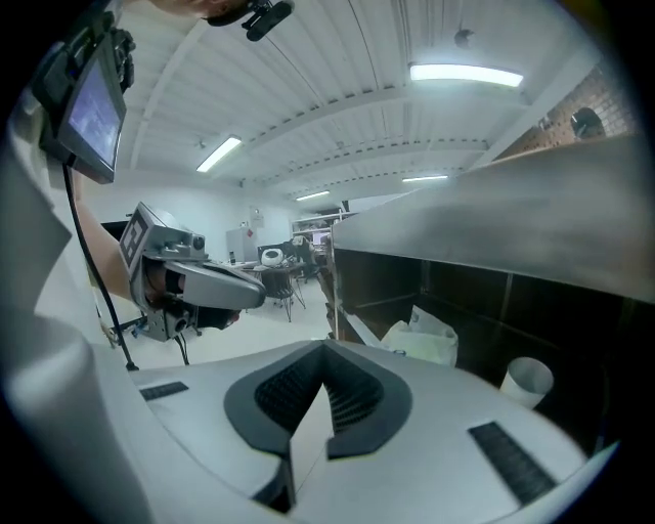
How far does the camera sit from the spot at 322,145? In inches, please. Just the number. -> 97.2
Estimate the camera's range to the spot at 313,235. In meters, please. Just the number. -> 4.023
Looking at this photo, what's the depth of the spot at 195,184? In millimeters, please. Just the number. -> 2507
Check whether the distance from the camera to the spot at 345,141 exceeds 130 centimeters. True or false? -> True
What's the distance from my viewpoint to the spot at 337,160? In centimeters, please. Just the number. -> 292.2
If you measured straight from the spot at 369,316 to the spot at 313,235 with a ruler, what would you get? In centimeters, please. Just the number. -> 367.1
